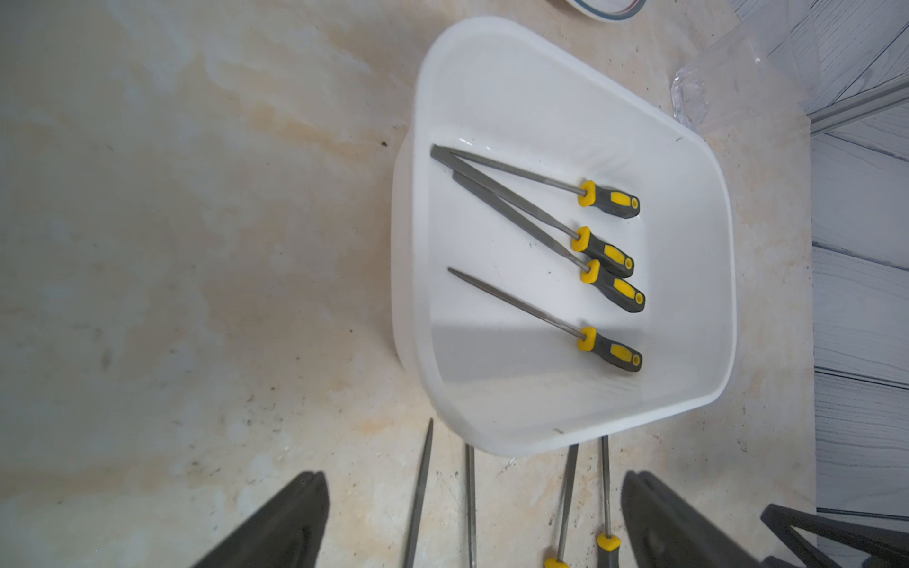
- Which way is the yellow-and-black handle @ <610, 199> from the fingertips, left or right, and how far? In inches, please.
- Right: 4.3 inches
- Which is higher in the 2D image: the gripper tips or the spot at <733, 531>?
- The gripper tips
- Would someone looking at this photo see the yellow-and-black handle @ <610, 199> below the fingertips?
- No
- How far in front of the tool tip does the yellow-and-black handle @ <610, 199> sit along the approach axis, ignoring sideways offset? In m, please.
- 0.174 meters
